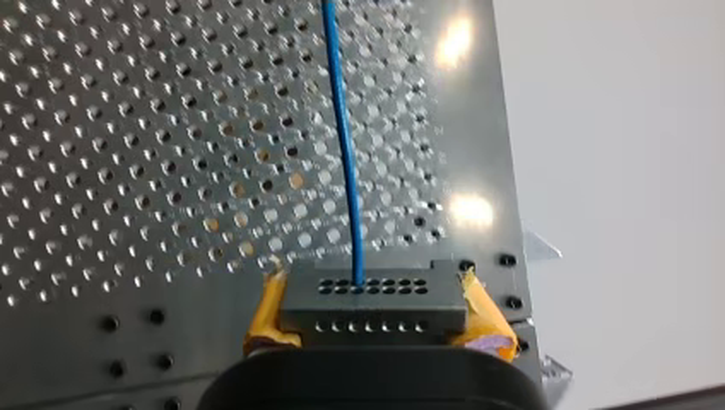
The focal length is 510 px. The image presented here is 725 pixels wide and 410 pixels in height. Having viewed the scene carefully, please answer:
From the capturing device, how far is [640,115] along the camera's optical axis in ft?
1.258

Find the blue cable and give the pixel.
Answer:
[342, 146]

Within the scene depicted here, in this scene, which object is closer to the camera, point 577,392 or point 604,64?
point 604,64

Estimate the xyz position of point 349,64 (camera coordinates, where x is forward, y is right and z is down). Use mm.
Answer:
(348, -10, -105)

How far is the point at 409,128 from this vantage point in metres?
0.354

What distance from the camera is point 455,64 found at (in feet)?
1.165

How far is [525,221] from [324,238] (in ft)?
0.494

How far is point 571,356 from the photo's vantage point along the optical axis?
0.405 m

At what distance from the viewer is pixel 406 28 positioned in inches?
13.79

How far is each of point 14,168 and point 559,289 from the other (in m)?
0.388

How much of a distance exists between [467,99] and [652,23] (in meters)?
0.153

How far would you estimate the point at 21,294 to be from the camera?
333 mm

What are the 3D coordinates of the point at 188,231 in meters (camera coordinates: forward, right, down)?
(0.342, -0.117, 0.008)

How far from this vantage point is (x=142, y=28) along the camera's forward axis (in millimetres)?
333

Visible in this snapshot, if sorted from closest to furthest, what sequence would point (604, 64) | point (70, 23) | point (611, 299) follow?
point (70, 23) < point (604, 64) < point (611, 299)

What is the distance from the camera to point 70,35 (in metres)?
0.329

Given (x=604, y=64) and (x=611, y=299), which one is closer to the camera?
(x=604, y=64)

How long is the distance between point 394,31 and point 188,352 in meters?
0.256

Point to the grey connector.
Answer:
(373, 303)
